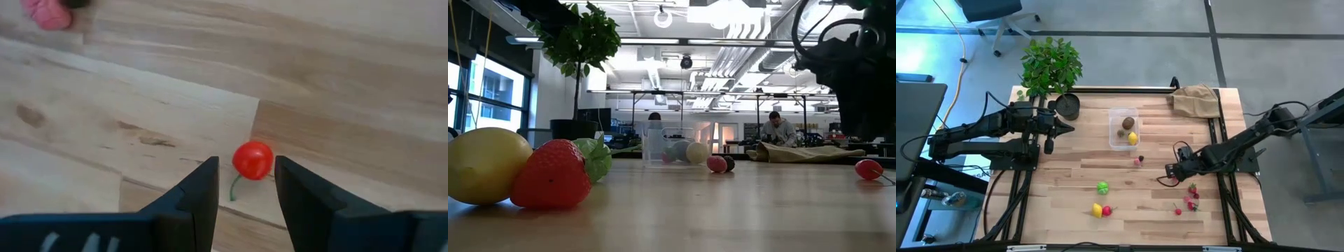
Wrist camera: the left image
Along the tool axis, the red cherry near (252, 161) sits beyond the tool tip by 3.5 centimeters.
